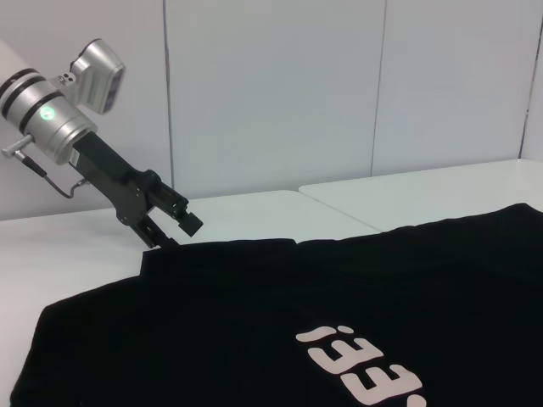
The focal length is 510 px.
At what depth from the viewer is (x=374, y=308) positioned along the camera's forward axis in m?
0.479

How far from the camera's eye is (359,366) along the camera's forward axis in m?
0.389

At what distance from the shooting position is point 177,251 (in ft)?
1.874

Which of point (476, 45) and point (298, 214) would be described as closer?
point (298, 214)

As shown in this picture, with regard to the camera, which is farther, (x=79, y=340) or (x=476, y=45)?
(x=476, y=45)

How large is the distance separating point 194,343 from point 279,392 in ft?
0.289

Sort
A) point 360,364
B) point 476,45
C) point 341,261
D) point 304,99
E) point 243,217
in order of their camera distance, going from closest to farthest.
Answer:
1. point 360,364
2. point 341,261
3. point 243,217
4. point 304,99
5. point 476,45

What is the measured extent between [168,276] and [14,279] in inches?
6.19

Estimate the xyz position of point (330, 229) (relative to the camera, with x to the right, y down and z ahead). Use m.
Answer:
(0.072, 0.033, 0.688)

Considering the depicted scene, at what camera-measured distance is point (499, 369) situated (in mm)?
392

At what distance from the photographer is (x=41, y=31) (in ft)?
2.212

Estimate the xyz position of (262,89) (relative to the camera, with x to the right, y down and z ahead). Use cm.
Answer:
(-2.3, -18.8, 83.5)

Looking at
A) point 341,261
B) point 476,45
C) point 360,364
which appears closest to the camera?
point 360,364

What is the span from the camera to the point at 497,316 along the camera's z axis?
0.471 m

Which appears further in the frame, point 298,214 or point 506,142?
point 506,142

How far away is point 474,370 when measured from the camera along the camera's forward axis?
1.281 ft

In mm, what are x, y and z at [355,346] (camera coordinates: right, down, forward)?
(64, 114, 415)

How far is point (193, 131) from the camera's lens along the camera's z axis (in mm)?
804

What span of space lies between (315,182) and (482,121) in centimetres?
40.3

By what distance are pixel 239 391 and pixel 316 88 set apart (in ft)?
2.046

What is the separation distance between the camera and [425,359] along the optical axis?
0.401m

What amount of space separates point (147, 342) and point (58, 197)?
411 millimetres

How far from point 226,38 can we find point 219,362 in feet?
1.785
